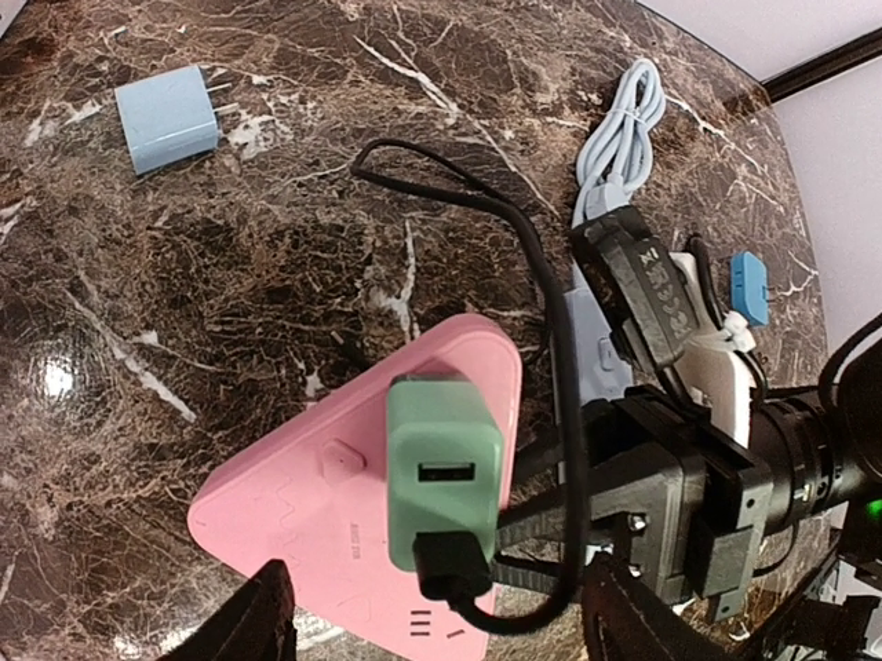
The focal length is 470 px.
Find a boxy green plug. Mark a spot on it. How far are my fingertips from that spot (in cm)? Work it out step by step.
Where the fingertips would meet: pixel (440, 582), depth: about 9.2 cm
Boxy green plug: pixel (445, 437), depth: about 10.5 cm
Ahead = object depth - fingertip depth = 10.5 - 9.2 = 1.3 cm
Right of the fingertips: about 0.1 cm
Down from the fingertips: about -3.0 cm
Total distance = sqrt(ahead^2 + right^2 + down^2) = sqrt(1.3^2 + 0.1^2 + (-3.0)^2) = 3.3 cm
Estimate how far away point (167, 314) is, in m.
0.189
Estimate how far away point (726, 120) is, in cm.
43.6
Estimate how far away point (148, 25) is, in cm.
19.2
